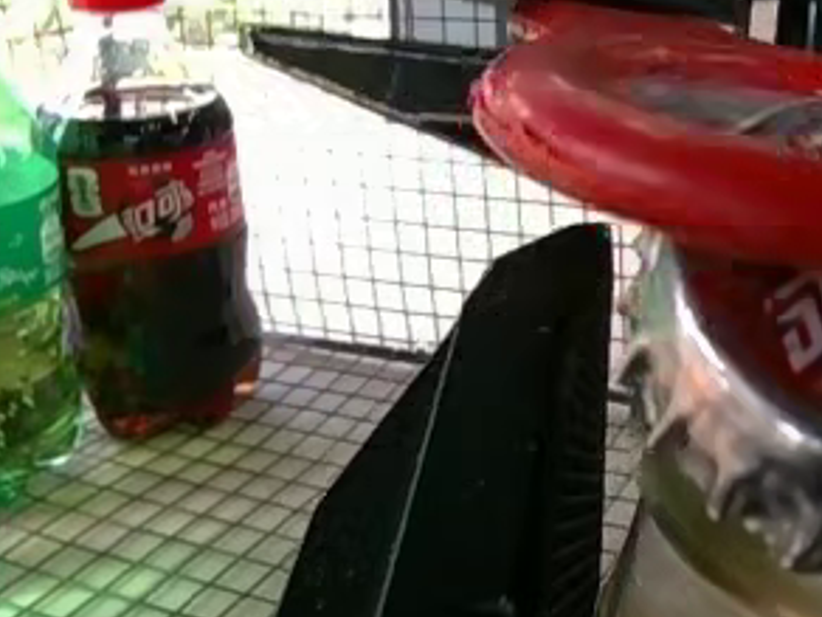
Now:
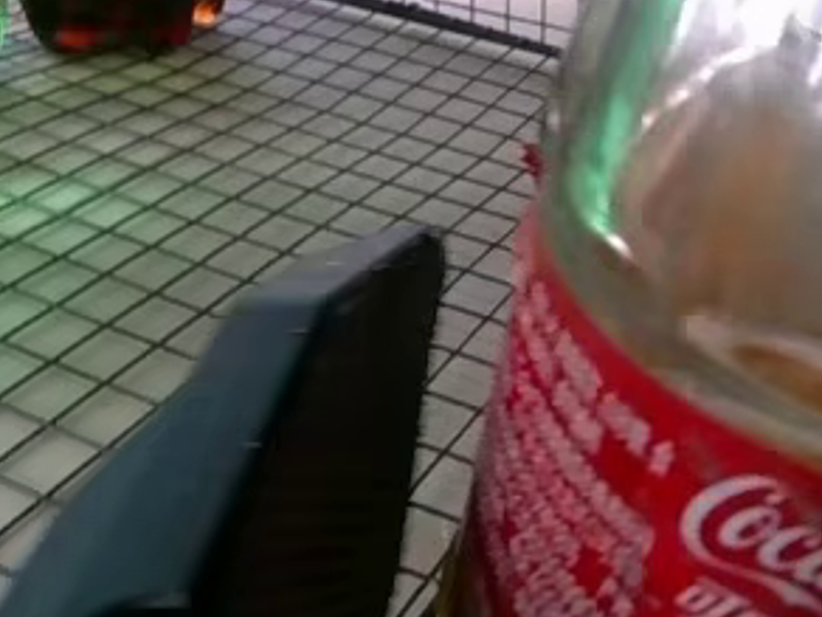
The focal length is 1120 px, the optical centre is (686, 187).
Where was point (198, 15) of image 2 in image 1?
[238, 387]
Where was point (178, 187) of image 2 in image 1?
[231, 561]
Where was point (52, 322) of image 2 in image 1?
out of view
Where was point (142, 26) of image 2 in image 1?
[191, 405]
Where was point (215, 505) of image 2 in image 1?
out of view
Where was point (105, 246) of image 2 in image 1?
out of view
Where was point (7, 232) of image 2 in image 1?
out of view
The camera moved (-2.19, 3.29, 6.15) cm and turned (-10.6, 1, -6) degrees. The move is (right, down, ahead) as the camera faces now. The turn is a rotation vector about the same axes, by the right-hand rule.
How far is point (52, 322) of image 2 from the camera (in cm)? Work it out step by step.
In image 1: out of view, so can't triangulate
Estimated depth ≈ 21.2 cm
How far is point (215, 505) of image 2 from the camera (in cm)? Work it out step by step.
In image 1: out of view, so can't triangulate
Estimated depth ≈ 6.1 cm
